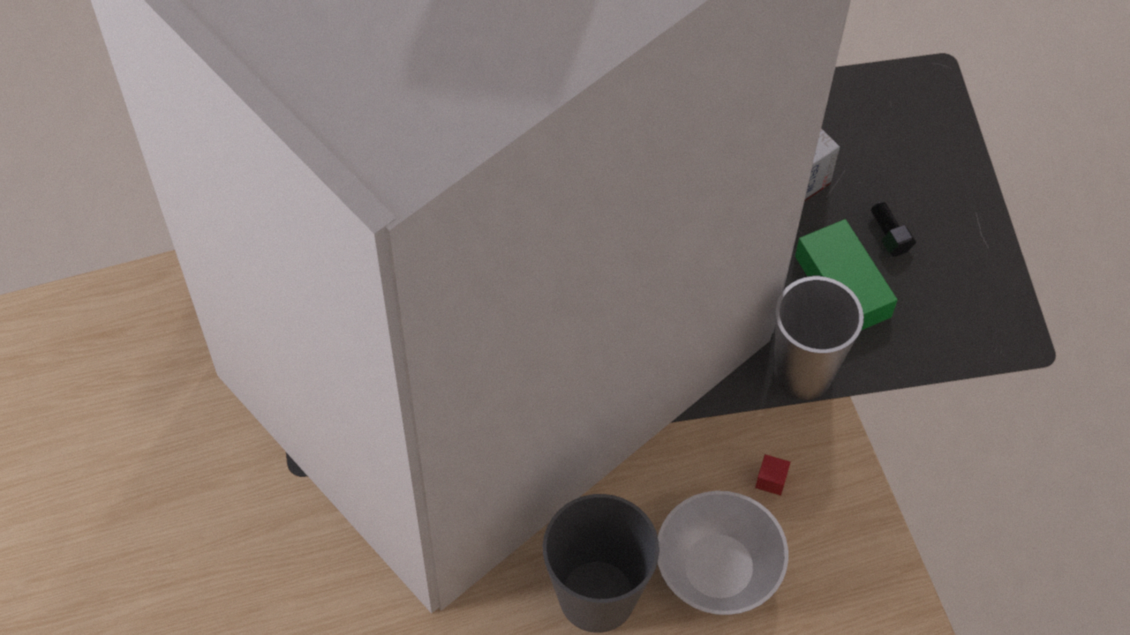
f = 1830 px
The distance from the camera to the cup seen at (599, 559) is 1.5 m.
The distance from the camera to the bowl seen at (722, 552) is 1.5 m.
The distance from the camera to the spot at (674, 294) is 1.4 m.
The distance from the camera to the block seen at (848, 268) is 1.6 m.
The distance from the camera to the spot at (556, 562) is 1.5 m.
